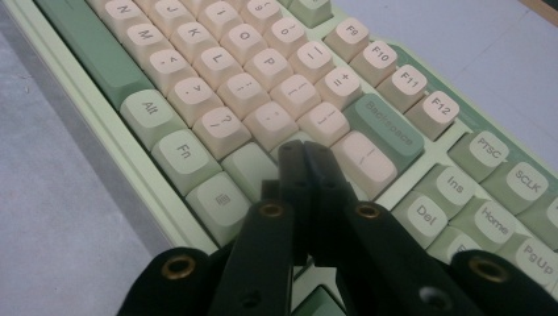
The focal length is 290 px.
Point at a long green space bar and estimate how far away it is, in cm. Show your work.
Position in the image: (111, 67)
Edges: (77, 56), (110, 32)
Size in pixels = sqrt((110 - 77)**2 + (56 - 32)**2) = 41 px
Real size ~ 1.7 cm
Distance = focal length * real size / size in pixels = 290 * 1.7 / 41 = 12.0 cm
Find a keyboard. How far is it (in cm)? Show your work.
Position in the image: (205, 80)
Edges: (72, 100), (539, 162)
Size in pixels = sqrt((539 - 72)**2 + (162 - 100)**2) = 471 px
Real size ~ 21.2 cm
Distance = focal length * real size / size in pixels = 290 * 21.2 / 471 = 13.1 cm
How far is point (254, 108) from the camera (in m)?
0.121
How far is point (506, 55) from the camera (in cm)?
23.4
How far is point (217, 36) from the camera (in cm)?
13.8
